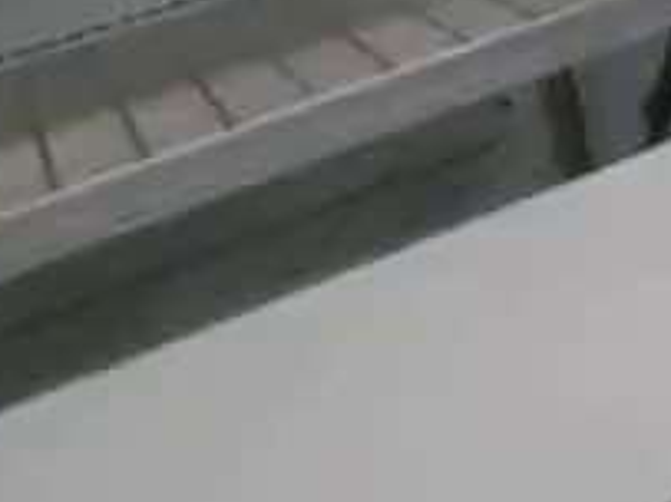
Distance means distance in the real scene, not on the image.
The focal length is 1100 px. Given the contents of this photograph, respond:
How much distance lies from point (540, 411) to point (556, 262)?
0.08m

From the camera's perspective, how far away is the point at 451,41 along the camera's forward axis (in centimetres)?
82.5

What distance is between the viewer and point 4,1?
103.5 cm

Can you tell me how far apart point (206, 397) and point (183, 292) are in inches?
31.37

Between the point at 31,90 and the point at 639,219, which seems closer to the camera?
the point at 639,219

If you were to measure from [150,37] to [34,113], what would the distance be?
14.9 cm

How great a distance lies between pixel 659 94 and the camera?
1230mm

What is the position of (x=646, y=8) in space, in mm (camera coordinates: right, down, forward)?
(229, -180, 787)

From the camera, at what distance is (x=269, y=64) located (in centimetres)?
87.2

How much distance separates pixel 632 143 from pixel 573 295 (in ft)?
3.28

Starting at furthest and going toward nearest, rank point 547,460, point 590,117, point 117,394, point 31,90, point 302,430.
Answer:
point 590,117
point 31,90
point 117,394
point 302,430
point 547,460

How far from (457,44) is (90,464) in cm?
55.8

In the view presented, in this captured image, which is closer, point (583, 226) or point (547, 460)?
point (547, 460)

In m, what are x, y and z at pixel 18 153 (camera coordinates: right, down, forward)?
(-0.212, -0.065, 0.836)

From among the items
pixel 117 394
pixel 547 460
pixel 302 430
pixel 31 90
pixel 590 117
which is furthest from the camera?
pixel 590 117

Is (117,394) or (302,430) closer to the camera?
(302,430)

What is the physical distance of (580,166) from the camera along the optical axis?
1190 mm

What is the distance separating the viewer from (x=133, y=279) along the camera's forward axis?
1.11 meters

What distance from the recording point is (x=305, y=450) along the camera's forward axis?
29.6 centimetres

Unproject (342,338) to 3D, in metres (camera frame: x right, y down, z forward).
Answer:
(0.004, 0.027, 0.343)

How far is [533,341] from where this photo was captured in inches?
12.13

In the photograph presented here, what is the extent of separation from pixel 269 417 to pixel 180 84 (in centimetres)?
59.7

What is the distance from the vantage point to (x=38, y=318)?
109.5 cm
